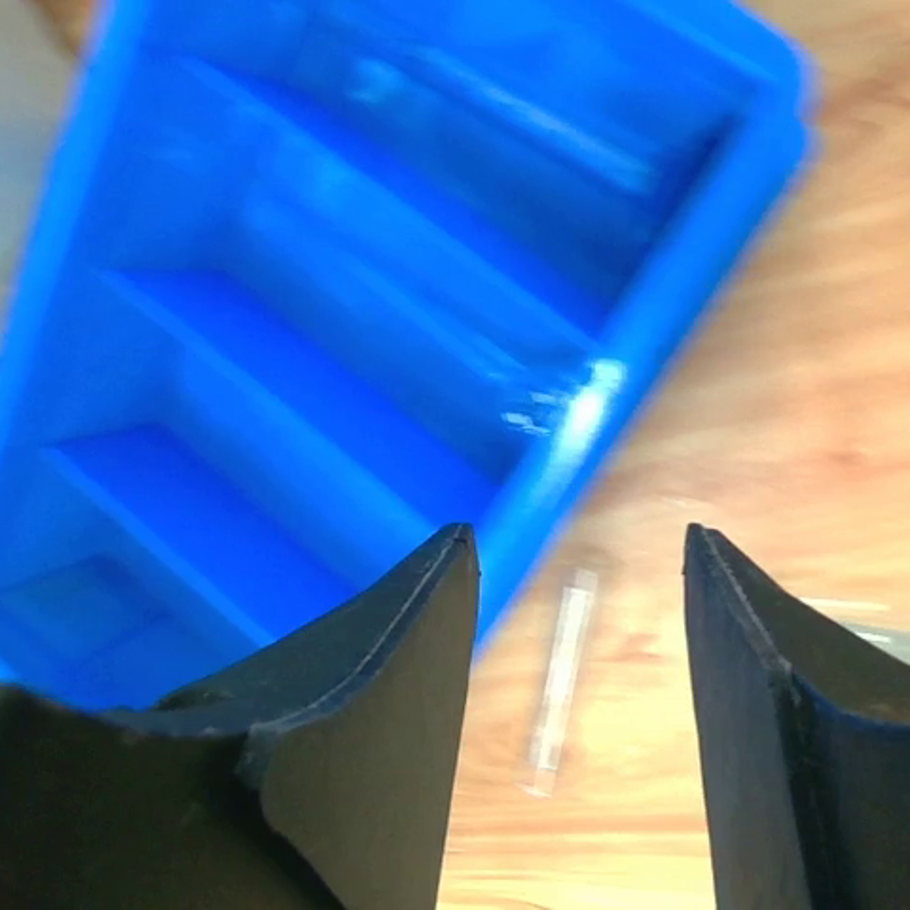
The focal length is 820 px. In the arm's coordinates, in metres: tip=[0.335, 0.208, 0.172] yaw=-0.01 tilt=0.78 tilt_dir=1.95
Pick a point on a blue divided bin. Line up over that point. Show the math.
Blue divided bin: at (406, 207)
Where the gripper would land: (720, 430)
Offset right in the image ≈ -0.089 m
Offset up in the image ≈ 0.075 m
Image right, in the arm's axes = (cos(yaw), sin(yaw)) = (cos(-0.01), sin(-0.01)) = (1.000, -0.010)
Image up, in the arm's axes = (-sin(yaw), cos(yaw)) = (0.010, 1.000)
Move = offset right * image right + offset up * image up = -0.089 * (1.000, -0.010) + 0.075 * (0.010, 1.000) = (-0.088, 0.076) m
New position = tip + move = (0.335, 0.208) + (-0.088, 0.076) = (0.247, 0.284) m
Distance to move = sqrt((-0.088)^2 + 0.076^2) = 0.116 m
Lined up before moving (within 0.02 m)? 0.116 >= 0.02, so no
